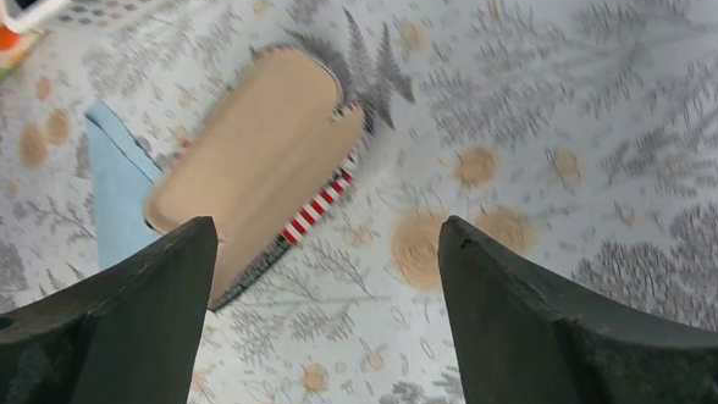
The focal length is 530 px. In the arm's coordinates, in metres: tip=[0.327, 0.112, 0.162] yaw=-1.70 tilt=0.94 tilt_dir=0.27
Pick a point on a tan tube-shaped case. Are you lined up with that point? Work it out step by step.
Tan tube-shaped case: pixel (274, 144)
Spot straight below the gripper: (465, 187)
Gap right in the image ≈ -0.110 m
Gap up in the image ≈ 0.024 m
Image right, in the arm's axes = (cos(yaw), sin(yaw)) = (cos(-1.70), sin(-1.70)) = (-0.129, -0.992)
Image up, in the arm's axes = (-sin(yaw), cos(yaw)) = (0.992, -0.129)
Move = gap right × image right + gap up × image up = -0.110 × (-0.129, -0.992) + 0.024 × (0.992, -0.129) = (0.038, 0.106) m
New position = tip + move = (0.327, 0.112) + (0.038, 0.106) = (0.365, 0.218) m
Length of the move = √(0.038² + 0.106²) = 0.113 m
Lined up (within 0.02 m)? 0.113 ≥ 0.02, so no
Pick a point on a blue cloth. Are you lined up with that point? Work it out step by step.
Blue cloth: pixel (126, 172)
Spot straight below the gripper: (465, 187)
Gap right in the image ≈ -0.262 m
Gap up in the image ≈ 0.003 m
Image right, in the arm's axes = (cos(yaw), sin(yaw)) = (cos(-1.70), sin(-1.70)) = (-0.129, -0.992)
Image up, in the arm's axes = (-sin(yaw), cos(yaw)) = (0.992, -0.129)
Move = gap right × image right + gap up × image up = -0.262 × (-0.129, -0.992) + 0.003 × (0.992, -0.129) = (0.037, 0.260) m
New position = tip + move = (0.327, 0.112) + (0.037, 0.260) = (0.364, 0.372) m
Length of the move = √(0.037² + 0.260²) = 0.263 m
Lined up (within 0.02 m)? 0.263 ≥ 0.02, so no
